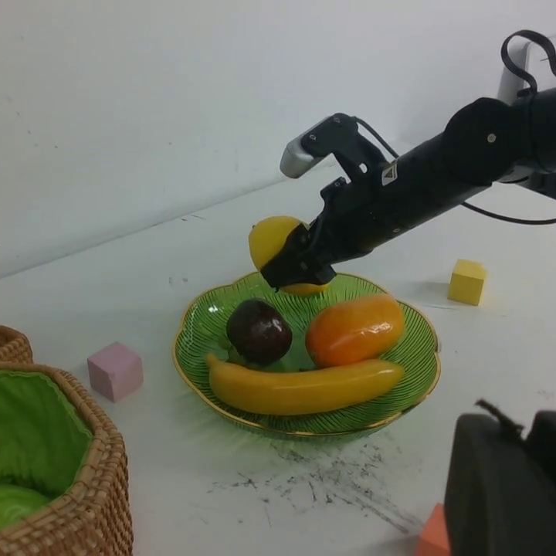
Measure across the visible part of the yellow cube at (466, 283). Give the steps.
Real span: about 4.7 cm
Endpoints: (462, 302), (472, 261)
Span in pixels = sqrt((472 - 462)^2 + (302 - 261)^2) = 42 px
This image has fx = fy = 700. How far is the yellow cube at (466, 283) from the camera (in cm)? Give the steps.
Distance = focal length * real span / span in pixels = 700 * 4.7 / 42 = 78.3 cm
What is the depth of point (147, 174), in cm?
88.5
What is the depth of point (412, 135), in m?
1.229
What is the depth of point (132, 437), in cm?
60.2
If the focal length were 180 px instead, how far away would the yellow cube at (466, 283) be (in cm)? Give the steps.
Distance = focal length * real span / span in pixels = 180 * 4.7 / 42 = 20.1 cm
